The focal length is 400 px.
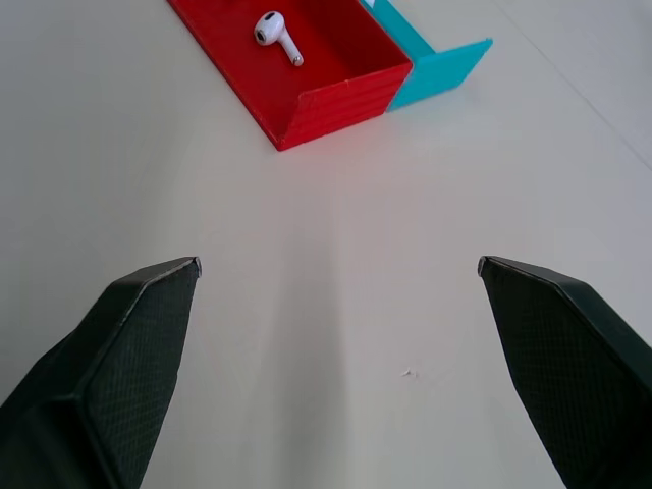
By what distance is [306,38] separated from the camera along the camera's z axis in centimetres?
26.8

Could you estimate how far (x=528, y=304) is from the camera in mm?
79

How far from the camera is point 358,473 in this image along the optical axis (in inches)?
6.13

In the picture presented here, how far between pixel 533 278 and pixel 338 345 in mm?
113

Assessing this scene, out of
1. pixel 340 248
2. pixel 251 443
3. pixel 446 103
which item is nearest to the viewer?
pixel 251 443

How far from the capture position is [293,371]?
0.167 metres

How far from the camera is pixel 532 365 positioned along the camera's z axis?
0.077 metres

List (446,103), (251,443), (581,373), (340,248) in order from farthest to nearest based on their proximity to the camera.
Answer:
1. (446,103)
2. (340,248)
3. (251,443)
4. (581,373)

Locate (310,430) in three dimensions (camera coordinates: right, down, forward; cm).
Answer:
(-0.4, 7.5, 15.8)

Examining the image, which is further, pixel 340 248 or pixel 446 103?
pixel 446 103

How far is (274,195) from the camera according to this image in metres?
0.207

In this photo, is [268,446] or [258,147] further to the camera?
[258,147]

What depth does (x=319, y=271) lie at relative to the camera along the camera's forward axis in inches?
7.61

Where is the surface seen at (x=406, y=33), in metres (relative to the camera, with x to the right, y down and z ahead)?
(0.063, -0.154, 0.287)

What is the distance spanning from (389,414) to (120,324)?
13.7cm

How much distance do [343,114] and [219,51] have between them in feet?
0.289

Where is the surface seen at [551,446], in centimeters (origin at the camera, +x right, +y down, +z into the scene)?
(4.2, 3.7, 7.1)

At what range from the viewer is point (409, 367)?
18.1 centimetres

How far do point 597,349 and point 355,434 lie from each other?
12.2 centimetres

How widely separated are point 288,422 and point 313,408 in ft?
0.039

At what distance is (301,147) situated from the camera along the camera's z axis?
227mm

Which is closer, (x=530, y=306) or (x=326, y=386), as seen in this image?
(x=530, y=306)
